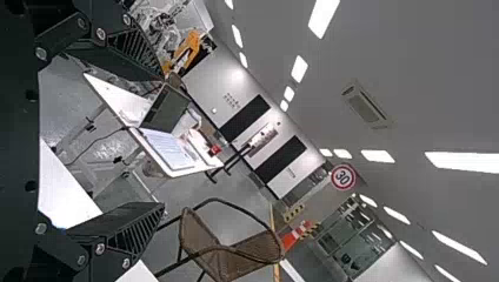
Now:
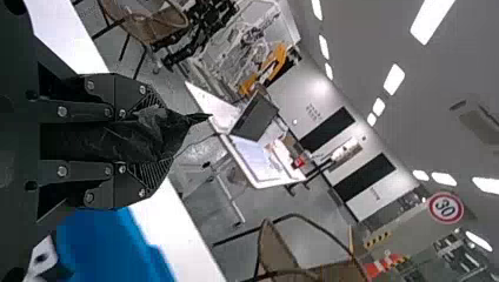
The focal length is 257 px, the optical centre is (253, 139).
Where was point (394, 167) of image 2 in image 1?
[306, 147]
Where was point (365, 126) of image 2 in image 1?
[279, 112]
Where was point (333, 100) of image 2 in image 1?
[249, 88]
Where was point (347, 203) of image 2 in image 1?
[268, 185]
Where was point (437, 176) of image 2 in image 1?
[338, 152]
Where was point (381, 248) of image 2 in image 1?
[297, 219]
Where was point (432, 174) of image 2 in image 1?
[334, 150]
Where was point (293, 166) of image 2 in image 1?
[210, 153]
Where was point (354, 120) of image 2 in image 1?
[270, 107]
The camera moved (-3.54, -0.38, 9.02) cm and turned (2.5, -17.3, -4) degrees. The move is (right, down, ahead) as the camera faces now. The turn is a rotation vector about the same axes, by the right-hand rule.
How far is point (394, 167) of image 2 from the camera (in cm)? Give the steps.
Match in image 1: (306, 147)
Lens distortion: small
With the camera's turn undone = (306, 147) rotated by (-2.5, 17.3, 4) degrees = (394, 167)
Shift in x = 394 - 394 = 0 px, too small to triangulate
Estimated depth ≈ 875.6 cm
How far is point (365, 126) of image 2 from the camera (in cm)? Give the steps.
Match in image 1: (279, 112)
Lens distortion: small
With the camera's turn undone = (279, 112) rotated by (-2.5, 17.3, 4) degrees = (364, 127)
Shift in x = 364 - 365 = -1 px, too small to triangulate
Estimated depth ≈ 881.3 cm
